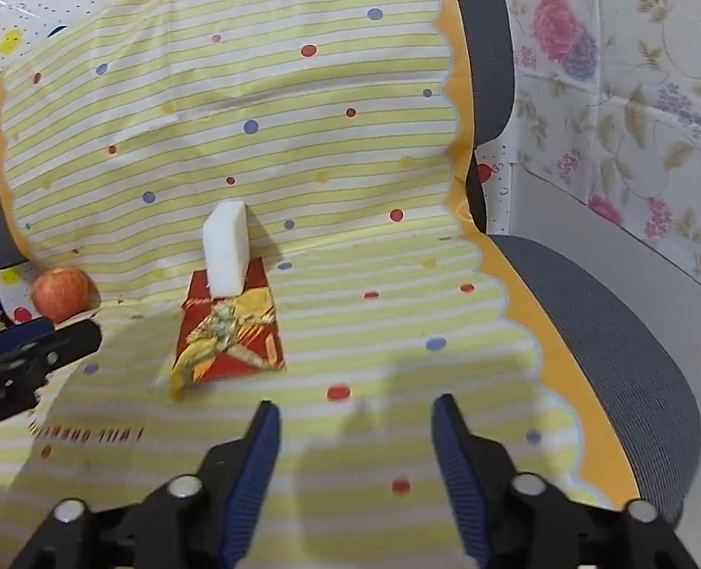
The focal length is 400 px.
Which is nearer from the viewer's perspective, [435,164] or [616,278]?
[435,164]

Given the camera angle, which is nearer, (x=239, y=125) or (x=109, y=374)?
(x=109, y=374)

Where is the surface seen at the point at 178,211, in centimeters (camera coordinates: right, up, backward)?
(-18.9, 8.3, -41.1)

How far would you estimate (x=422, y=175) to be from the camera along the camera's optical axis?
0.421m

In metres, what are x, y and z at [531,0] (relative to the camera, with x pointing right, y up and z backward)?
(0.287, 0.465, -0.478)

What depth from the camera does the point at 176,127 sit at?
36.0cm

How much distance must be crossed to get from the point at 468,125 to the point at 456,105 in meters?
0.024

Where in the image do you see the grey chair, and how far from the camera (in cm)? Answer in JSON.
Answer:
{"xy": [616, 343], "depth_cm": 23.4}

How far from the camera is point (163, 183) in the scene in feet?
1.275

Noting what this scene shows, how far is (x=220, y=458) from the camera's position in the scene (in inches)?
3.43

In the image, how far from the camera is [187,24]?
32.9 cm

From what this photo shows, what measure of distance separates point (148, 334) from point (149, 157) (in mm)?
185

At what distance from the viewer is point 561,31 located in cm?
45.2

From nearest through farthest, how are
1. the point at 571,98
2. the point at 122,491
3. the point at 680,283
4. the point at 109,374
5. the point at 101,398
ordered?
the point at 122,491 → the point at 101,398 → the point at 109,374 → the point at 680,283 → the point at 571,98

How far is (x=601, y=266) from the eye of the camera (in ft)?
1.774

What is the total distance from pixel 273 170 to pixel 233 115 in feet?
0.239

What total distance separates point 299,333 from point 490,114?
293 millimetres

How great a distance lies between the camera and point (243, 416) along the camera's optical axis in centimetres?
24.3
